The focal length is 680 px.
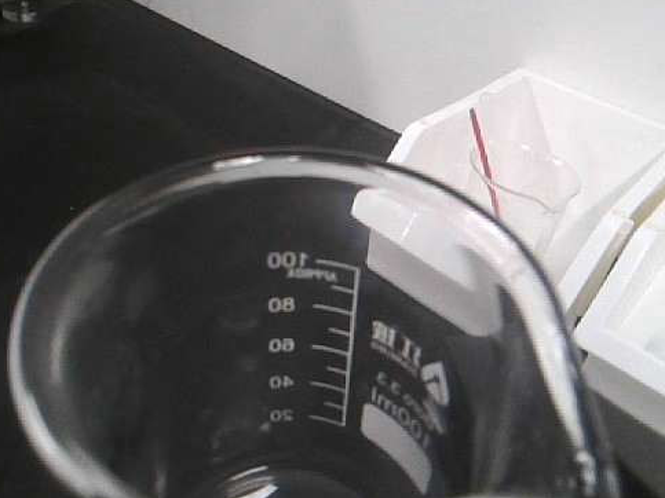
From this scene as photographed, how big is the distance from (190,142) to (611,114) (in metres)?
0.37

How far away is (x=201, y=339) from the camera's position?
120 millimetres

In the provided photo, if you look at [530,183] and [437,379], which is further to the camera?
[530,183]

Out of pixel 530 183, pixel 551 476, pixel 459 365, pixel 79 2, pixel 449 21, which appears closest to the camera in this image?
pixel 551 476

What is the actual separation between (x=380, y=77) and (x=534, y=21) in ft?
0.56

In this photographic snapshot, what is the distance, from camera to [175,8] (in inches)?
33.48

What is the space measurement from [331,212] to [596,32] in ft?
1.72

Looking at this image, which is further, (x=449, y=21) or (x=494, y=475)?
(x=449, y=21)

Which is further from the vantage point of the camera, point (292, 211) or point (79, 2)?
point (79, 2)

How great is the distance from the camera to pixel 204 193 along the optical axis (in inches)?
4.33

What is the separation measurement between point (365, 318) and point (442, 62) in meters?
0.58

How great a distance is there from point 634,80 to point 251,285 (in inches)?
20.93

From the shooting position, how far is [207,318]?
4.69 inches

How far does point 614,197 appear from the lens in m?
0.58

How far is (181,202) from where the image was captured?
0.11 m

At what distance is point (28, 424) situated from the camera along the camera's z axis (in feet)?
0.26

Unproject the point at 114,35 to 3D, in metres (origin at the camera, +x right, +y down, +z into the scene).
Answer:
(-0.264, -0.261, 0.801)

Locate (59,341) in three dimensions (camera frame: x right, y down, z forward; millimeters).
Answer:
(-37, 13, 93)

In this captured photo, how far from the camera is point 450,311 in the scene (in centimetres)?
11.2

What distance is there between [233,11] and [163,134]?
0.23m

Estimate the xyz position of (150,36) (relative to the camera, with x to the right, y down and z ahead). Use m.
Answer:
(-0.223, -0.262, 0.813)

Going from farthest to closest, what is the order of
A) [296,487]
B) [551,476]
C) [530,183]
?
[530,183] > [296,487] > [551,476]

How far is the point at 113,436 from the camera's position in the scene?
100 mm
